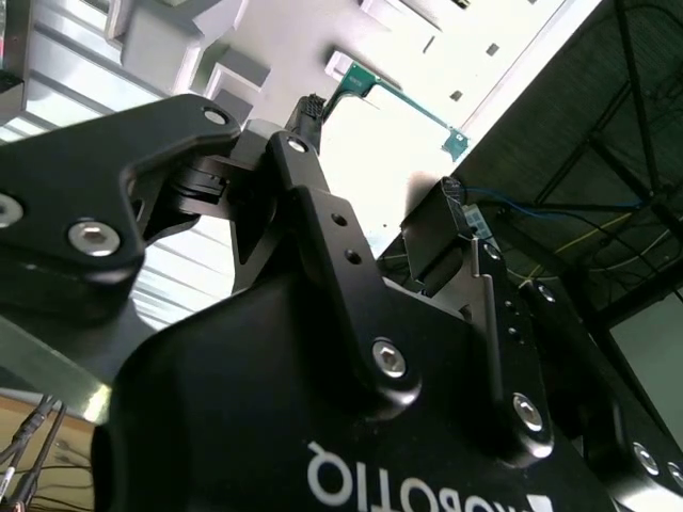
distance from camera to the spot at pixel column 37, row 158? 2.7 inches
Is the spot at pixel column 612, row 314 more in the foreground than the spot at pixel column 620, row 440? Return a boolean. false
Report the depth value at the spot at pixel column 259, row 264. 4.1 inches
